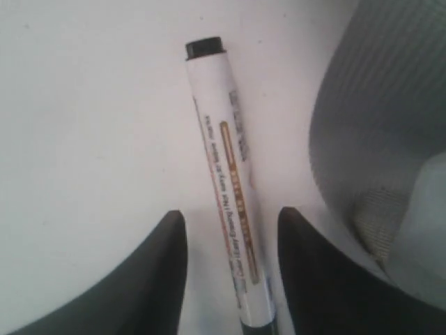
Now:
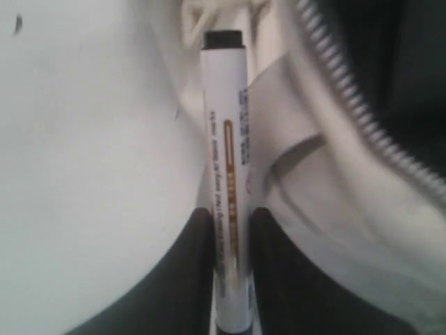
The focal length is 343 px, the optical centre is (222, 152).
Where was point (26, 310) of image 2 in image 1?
[51, 262]
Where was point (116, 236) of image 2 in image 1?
[166, 165]
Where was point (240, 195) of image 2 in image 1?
moved
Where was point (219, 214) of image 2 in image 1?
moved
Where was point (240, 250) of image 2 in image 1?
moved
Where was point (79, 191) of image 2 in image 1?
[105, 93]
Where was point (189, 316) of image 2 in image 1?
on the gripper
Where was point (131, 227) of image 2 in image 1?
[189, 152]
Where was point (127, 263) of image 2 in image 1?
[186, 206]
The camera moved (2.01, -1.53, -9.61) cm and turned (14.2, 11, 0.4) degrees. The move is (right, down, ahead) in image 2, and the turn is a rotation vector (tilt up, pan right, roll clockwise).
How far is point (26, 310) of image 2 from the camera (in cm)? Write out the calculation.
Same point in image 1: (51, 262)
Lens distortion: small
With the camera's turn undone = (51, 262) rotated by (-14.2, -11, -0.4) degrees = (-72, 393)
Parallax in x = -72 − 26 = -98 px
Pixels from centre = -72 − 222 = -294 px
Depth = (focal length × move right − pixels from centre × move ahead) ÷ parallax = (343 × 2.01 − (-294) × (-9.61)) ÷ (-98) = (689.43 − 2825.34) ÷ (-98) = -2135.91 ÷ (-98) = 21.8 cm
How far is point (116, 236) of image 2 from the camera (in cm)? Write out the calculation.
Same point in image 1: (166, 165)
Lens distortion: small
With the camera's turn undone = (166, 165) rotated by (-14.2, -11, -0.4) degrees = (91, 257)
Parallax in x = 91 − 116 = -25 px
Pixels from centre = 91 − 222 = -131 px
Depth = (focal length × move right − pixels from centre × move ahead) ÷ parallax = (343 × 2.01 − (-131) × (-9.61)) ÷ (-25) = (689.43 − 1258.91) ÷ (-25) = -569.48 ÷ (-25) = 22.8 cm
